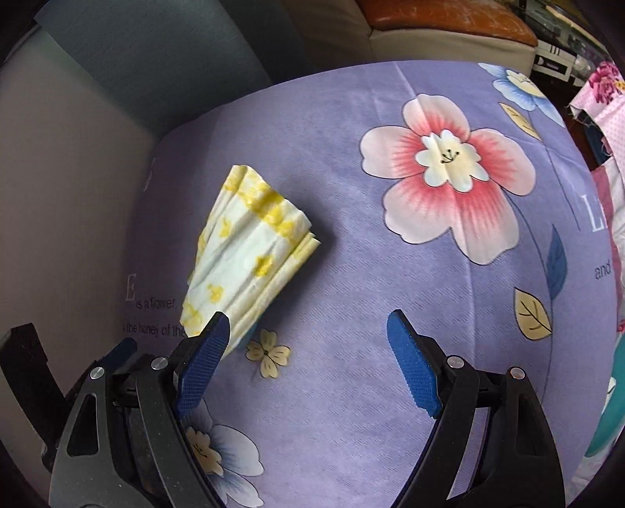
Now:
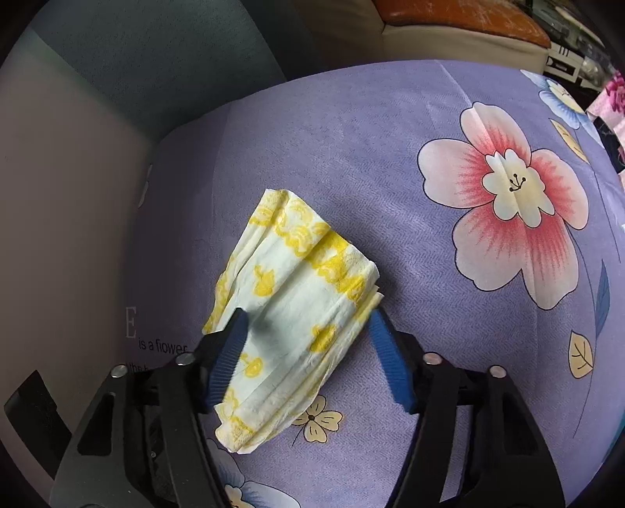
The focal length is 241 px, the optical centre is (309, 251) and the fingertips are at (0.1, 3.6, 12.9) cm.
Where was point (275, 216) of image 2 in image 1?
[239, 184]
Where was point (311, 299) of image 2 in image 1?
[257, 237]
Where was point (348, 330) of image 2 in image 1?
[287, 264]
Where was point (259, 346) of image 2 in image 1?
[221, 276]
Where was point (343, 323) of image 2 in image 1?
[279, 255]
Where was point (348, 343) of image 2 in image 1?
[287, 275]
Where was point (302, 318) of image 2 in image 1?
[250, 251]
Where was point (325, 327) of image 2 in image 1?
[265, 256]
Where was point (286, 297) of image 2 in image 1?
[240, 237]
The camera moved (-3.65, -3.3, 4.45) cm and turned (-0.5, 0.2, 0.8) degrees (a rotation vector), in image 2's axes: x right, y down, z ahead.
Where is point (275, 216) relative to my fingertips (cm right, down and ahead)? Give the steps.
Match in image 1: (239, 184)
Lens distortion: too large to triangulate
Depth: about 12.0 cm
Right of the camera = (x - centre x) * depth / focal length = (275 - 309) * 12.0 / 241 = -1.7 cm
Down from the camera = (y - centre y) * depth / focal length = (216 - 251) * 12.0 / 241 = -1.7 cm
From the fingertips = (right, down, depth) - fingertips = (-1.7, -1.7, 12.0) - (0.1, 3.6, 12.9) = (-1.8, -5.3, -0.9) cm
Between the fingers? no
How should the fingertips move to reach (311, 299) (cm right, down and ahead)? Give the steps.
Match in image 1: (257, 237)
Lens distortion: small
Corrected for the turn = (257, 237) rotated by (0.5, -0.2, -0.8) degrees = (256, 236)
Disparity in y = 236 - 299 = -63 px
Pixels from centre = 236 - 251 = -15 px
Depth = (focal length * move down - pixels from centre * move ahead) / disparity = (241 * (-3.3) - (-15) * 4.45) / (-63) = (-795.3 - (-66.75)) / (-63) = -728.55 / (-63) = 11.6 cm
Right of the camera = (x - centre x) * depth / focal length = (311 - 309) * 11.6 / 241 = 0.1 cm
Down from the camera = (y - centre y) * depth / focal length = (299 - 251) * 11.6 / 241 = 2.3 cm
From the fingertips = (right, down, depth) - fingertips = (0.1, 2.3, 11.6) - (0.1, 3.6, 12.9) = (0.0, -1.3, -1.3) cm
Between the fingers? maybe
